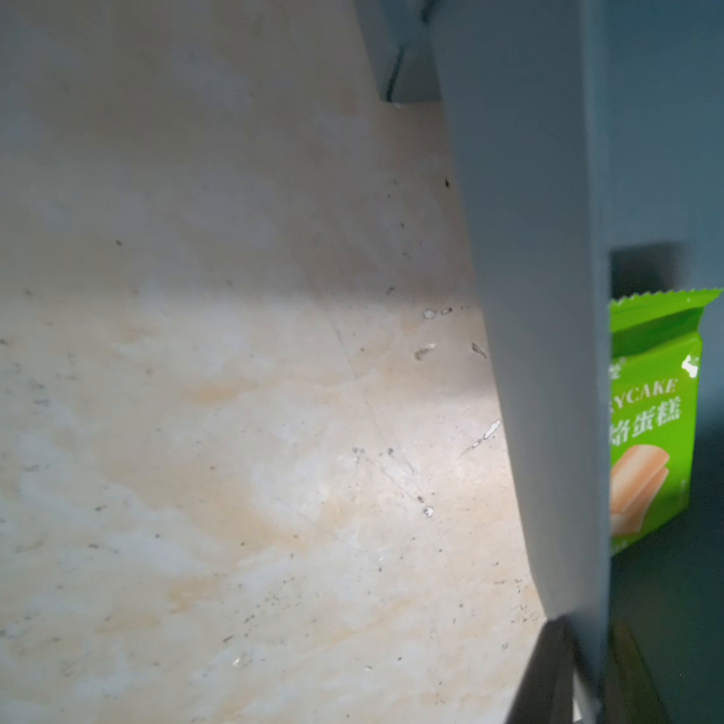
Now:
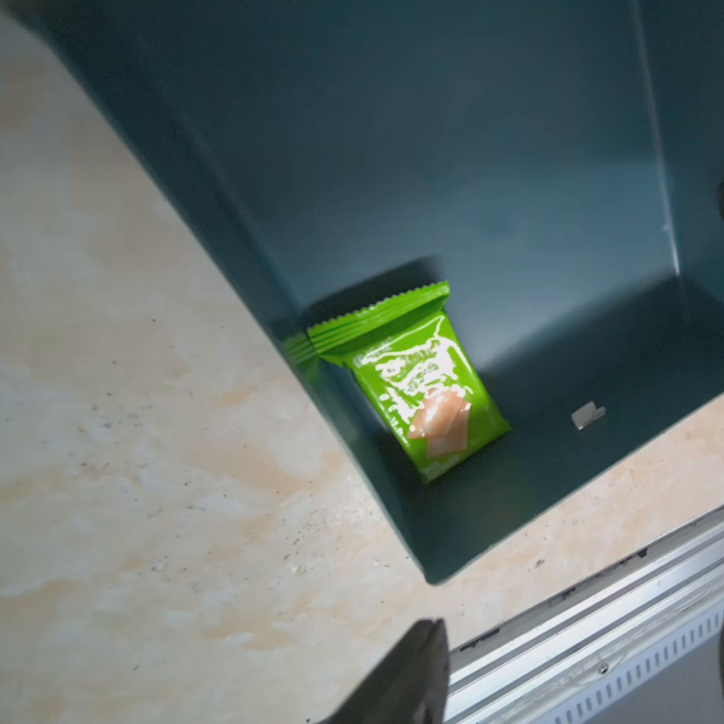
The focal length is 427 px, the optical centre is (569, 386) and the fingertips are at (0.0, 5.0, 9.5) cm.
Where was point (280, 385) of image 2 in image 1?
[291, 390]
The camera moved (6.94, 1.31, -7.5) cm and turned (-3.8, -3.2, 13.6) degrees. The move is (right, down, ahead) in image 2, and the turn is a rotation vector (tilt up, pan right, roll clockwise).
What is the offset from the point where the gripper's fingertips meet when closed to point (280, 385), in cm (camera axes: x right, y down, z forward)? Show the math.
Match in image 1: (291, 390)
Lens distortion: small
With the camera's turn undone = (291, 390) rotated by (3.8, 3.2, -13.6) degrees = (329, 422)
Parallax in x = 329 - 280 = 49 px
Pixels from centre = 329 - 569 = -240 px
Depth = (focal length * move right - pixels from centre * move ahead) / parallax = (427 * 6.94 - (-240) * (-7.5)) / 49 = (2963.38 - 1800) / 49 = 1163.38 / 49 = 23.7 cm
Right of the camera = (x - centre x) * depth / focal length = (280 - 569) * 23.7 / 427 = -16.0 cm
Down from the camera = (y - centre y) * depth / focal length = (385 - 386) * 23.7 / 427 = -0.1 cm
From the fingertips = (right, down, depth) - fingertips = (-16.0, -0.1, 23.7) - (0.0, 5.0, 9.5) = (-16.0, -5.1, 14.2) cm
Between the fingers? no
